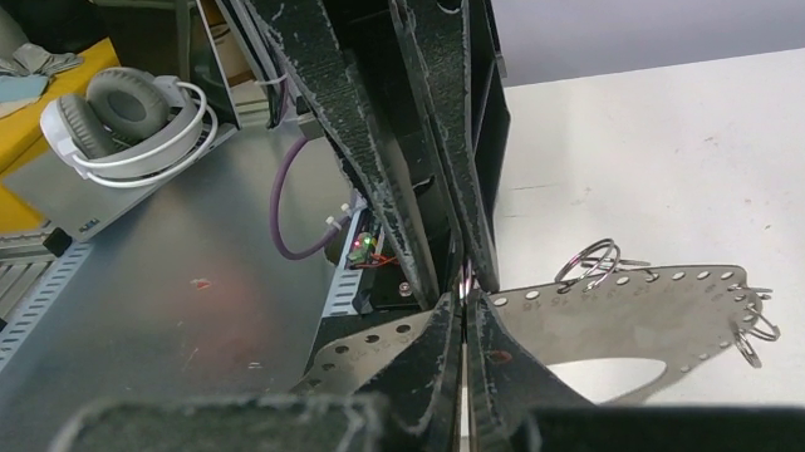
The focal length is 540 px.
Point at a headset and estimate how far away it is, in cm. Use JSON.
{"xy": [123, 132], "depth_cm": 74.3}
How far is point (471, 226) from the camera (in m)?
0.148
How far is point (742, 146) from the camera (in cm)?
54.9
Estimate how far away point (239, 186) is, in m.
0.675
